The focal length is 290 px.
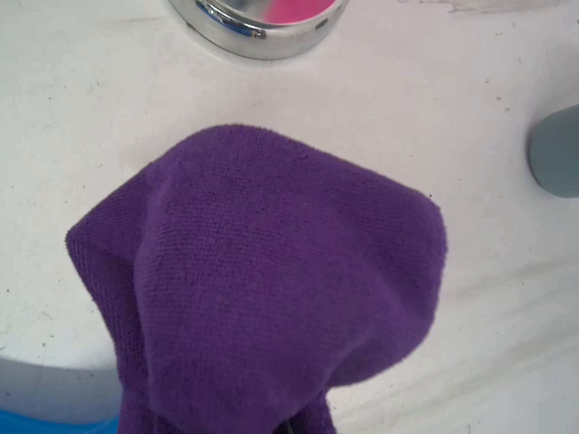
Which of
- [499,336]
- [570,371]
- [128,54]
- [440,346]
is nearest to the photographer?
[128,54]

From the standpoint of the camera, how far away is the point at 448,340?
0.251 m

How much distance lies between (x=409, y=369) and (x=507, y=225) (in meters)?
0.154

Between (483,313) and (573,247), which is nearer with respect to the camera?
(483,313)

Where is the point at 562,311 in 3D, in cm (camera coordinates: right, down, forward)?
(24.7, 8.3, 30.6)

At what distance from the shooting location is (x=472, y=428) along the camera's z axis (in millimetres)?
251

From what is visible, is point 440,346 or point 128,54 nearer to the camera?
point 128,54

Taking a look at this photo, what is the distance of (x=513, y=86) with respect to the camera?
313 millimetres

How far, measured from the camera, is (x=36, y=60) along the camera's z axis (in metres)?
0.153

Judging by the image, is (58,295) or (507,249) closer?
(58,295)

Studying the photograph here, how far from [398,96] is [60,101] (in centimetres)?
25.0

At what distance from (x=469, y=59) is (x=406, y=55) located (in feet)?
0.230

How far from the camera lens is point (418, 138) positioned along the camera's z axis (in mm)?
261

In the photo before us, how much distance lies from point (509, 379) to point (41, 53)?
1.371 ft

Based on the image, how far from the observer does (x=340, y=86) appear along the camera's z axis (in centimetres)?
23.6

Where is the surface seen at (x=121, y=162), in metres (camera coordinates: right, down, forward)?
(-0.107, -0.032, 0.166)

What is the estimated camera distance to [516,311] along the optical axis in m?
0.283

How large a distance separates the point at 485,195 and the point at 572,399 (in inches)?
7.52

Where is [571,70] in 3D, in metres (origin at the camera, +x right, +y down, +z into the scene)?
(0.281, -0.139, 0.349)

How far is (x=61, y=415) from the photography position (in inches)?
5.46

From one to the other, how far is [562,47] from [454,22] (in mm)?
140

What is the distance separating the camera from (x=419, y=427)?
9.10 inches

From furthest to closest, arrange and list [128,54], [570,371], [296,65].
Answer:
[570,371]
[296,65]
[128,54]
